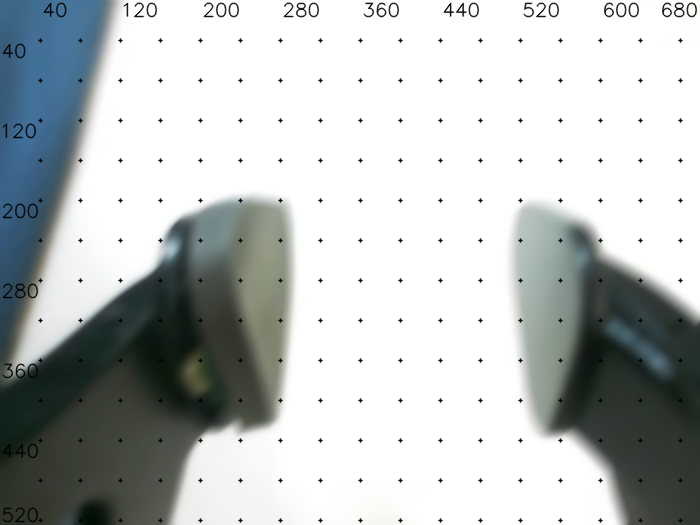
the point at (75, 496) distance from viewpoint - 0.07 m
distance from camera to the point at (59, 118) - 0.23 m
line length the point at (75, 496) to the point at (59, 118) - 0.21 m
